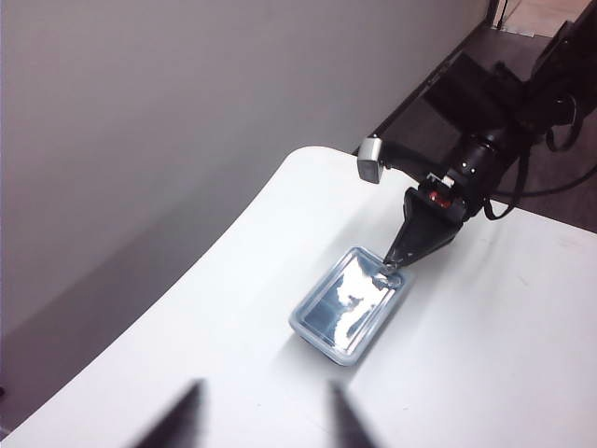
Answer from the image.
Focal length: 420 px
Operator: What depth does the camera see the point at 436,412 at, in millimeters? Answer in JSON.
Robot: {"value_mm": 358}
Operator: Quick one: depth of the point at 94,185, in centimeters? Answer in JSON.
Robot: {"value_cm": 73.8}
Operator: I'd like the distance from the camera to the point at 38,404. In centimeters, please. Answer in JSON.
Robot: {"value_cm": 80.9}
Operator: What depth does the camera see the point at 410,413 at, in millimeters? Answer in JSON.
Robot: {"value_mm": 356}
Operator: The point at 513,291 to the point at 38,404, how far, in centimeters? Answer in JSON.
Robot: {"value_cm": 85.8}
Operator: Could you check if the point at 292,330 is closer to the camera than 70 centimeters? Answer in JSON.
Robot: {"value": true}
